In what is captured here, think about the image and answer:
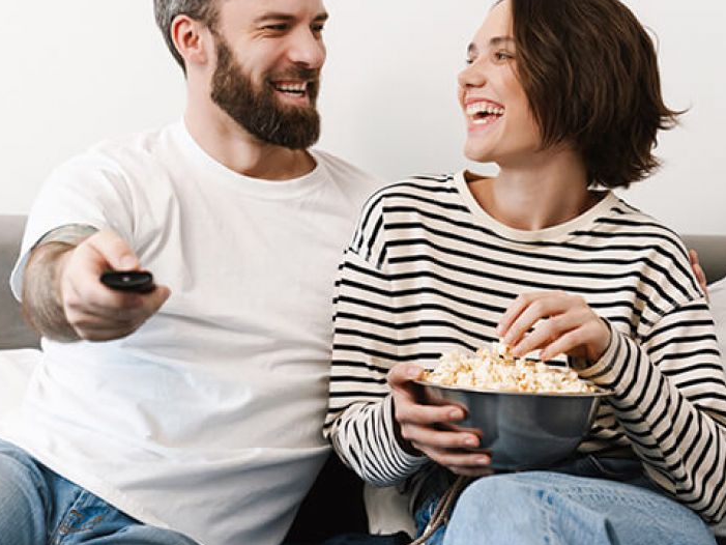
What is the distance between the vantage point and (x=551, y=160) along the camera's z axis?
5.49 feet

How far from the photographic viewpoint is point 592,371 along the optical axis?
4.51 feet

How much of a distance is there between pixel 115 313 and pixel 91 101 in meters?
1.17

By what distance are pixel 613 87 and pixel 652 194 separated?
0.55 meters

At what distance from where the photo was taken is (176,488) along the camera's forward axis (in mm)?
1543

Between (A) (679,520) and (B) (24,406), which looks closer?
(A) (679,520)

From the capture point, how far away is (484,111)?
1.63 m

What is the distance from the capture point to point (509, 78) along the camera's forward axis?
5.27 ft

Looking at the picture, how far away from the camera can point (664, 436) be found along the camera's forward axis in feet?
4.64

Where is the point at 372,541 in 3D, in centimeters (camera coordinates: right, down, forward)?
(1, 40, 164)

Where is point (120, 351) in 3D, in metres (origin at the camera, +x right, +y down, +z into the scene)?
(-0.35, 0.11, 1.57)

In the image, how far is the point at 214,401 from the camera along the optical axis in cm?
157

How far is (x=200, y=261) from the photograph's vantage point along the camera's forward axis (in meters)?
1.63

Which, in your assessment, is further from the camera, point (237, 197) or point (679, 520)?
point (237, 197)

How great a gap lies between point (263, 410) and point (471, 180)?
50cm

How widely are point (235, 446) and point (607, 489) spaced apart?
54cm

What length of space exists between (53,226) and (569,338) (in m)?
0.69

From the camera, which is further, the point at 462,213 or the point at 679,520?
the point at 462,213

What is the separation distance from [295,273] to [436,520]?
0.44 meters

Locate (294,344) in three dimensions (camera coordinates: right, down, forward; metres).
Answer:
(-0.10, 0.11, 1.65)

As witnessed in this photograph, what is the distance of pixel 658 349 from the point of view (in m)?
1.57
